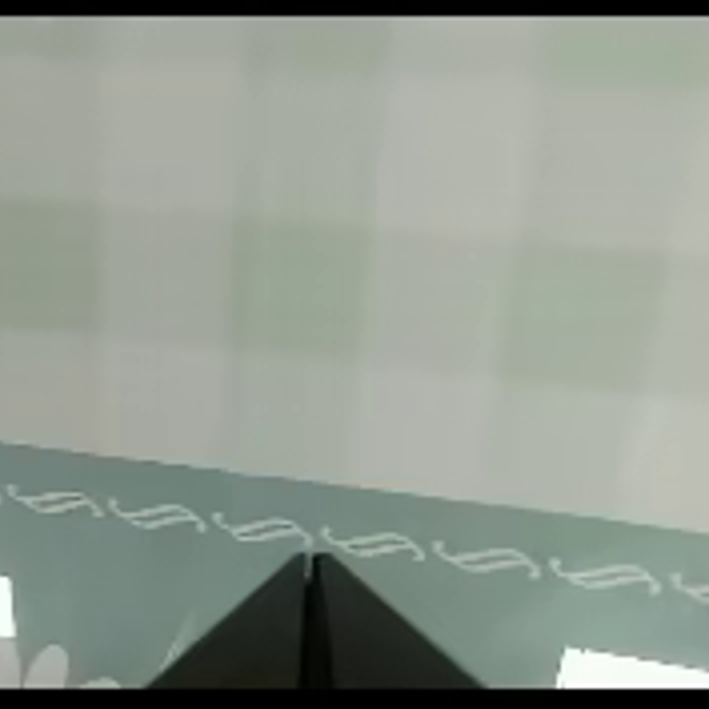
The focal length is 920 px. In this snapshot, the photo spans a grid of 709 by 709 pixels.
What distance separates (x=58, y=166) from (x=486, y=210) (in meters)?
0.128

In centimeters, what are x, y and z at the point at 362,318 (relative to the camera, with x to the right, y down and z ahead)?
(0.2, -1.1, 27.6)

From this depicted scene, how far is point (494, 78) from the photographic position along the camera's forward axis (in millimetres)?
252

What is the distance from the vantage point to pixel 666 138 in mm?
251

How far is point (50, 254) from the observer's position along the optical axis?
0.933ft

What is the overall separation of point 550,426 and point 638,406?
0.025 m

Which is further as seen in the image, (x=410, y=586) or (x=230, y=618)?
(x=410, y=586)

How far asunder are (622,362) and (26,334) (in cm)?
18.5

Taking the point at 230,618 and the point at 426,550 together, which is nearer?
the point at 230,618

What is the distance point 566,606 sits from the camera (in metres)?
0.294

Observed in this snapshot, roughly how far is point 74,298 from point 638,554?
7.61 inches

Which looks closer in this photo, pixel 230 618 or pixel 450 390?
pixel 230 618

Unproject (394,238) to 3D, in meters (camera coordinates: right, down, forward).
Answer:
(0.011, -0.033, 0.268)

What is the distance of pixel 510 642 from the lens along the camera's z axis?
0.301m

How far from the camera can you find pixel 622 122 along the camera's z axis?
0.251 metres

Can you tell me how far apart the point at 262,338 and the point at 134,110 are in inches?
3.01

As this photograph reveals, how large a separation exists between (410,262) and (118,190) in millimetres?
90

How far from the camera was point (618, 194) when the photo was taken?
257 millimetres

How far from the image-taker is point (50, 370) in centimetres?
29.6

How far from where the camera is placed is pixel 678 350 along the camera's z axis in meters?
0.265

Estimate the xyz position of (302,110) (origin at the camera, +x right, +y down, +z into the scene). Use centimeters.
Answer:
(-1.5, -6.8, 26.1)
